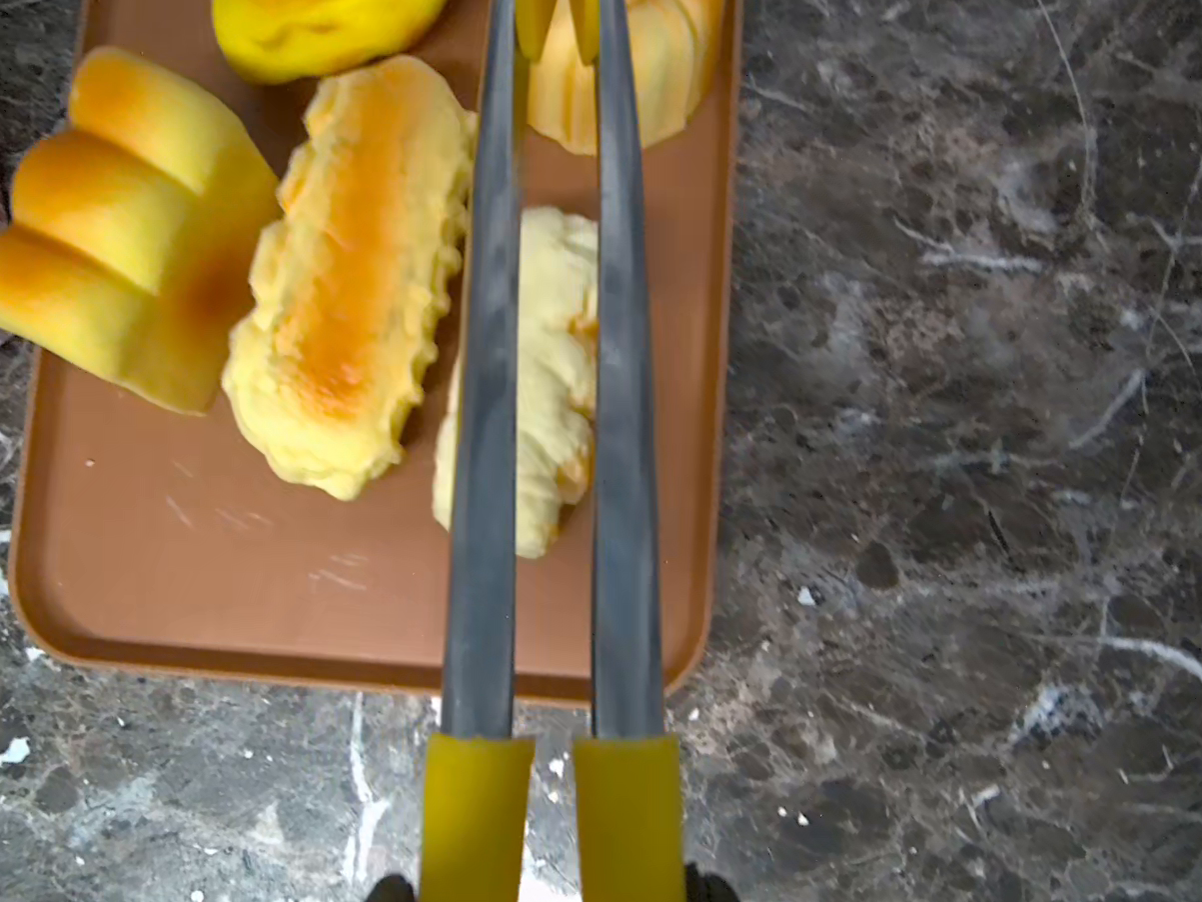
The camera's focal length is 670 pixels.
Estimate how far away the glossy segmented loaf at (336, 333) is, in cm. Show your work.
Physical size ~ 14.5 cm
Opposite edges: (296, 482), (412, 58)
Size in pixels = sqrt((412 - 296)**2 + (482 - 58)**2) = 440 px
Distance from the camera = focal length * physical size / size in pixels = 670 * 14.5 / 440 = 22.1 cm
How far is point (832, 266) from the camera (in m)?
0.275
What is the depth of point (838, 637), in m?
0.262
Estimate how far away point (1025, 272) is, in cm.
27.3
